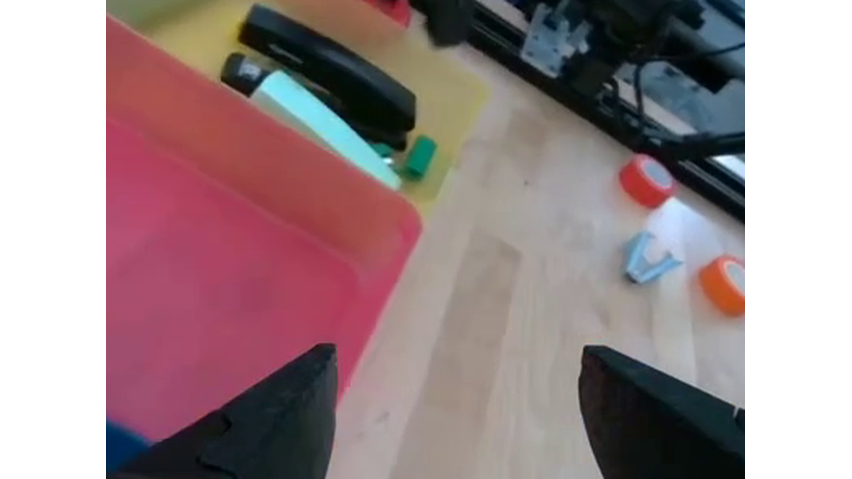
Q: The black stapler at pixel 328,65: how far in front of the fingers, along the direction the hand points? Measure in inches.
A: 12.5
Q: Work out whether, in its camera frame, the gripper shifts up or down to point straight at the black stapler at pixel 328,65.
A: up
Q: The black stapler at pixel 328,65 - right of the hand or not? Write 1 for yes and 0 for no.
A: 0
